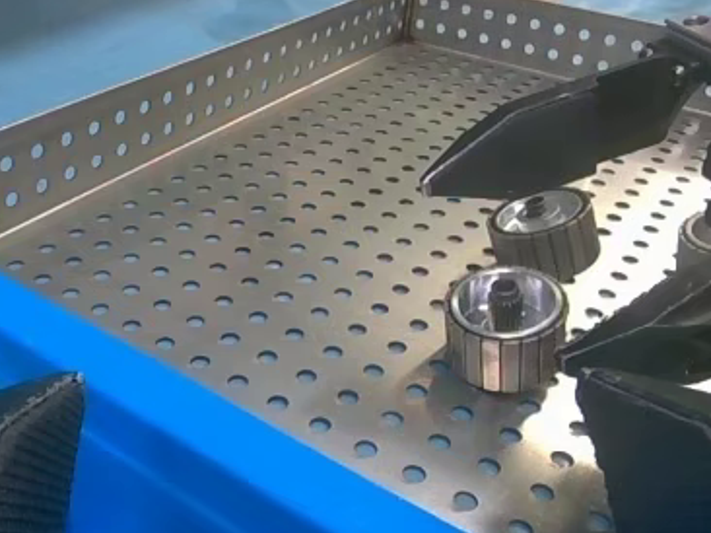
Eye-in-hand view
I'm about to grab the metal roller @ (506,312). How wide is it (millimetres)? A rough figure will do. Answer in JSON. Answer: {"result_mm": 33}
Camera distance of the metal roller @ (506,312) (millimetres)? A rough figure will do. Answer in JSON. Answer: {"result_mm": 228}
